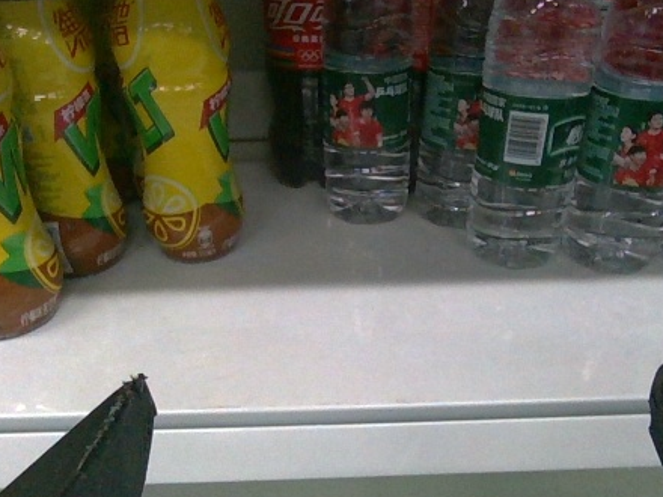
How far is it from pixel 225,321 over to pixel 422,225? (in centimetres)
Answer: 17.9 centimetres
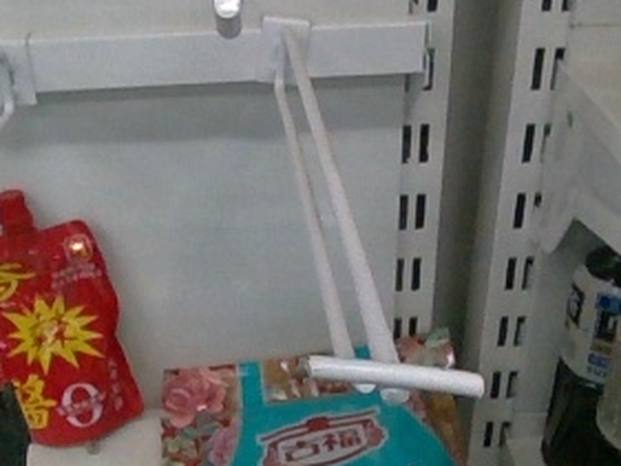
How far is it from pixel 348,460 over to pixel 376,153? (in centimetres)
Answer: 18.8 centimetres
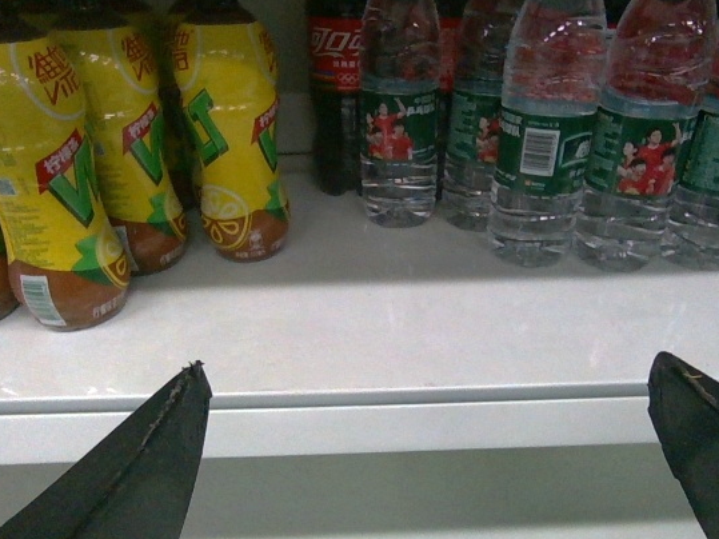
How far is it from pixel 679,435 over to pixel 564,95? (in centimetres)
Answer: 29.2 centimetres
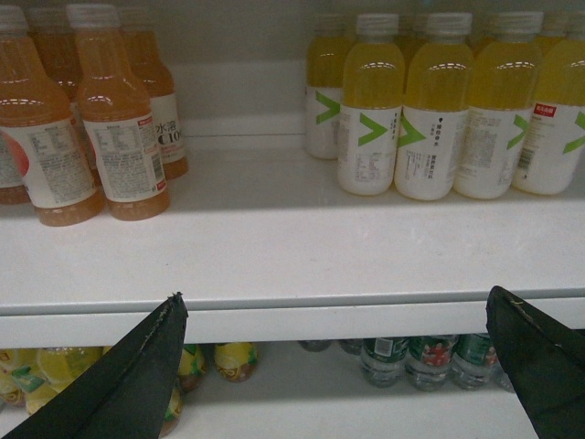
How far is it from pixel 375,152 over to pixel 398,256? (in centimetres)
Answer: 12.3 centimetres
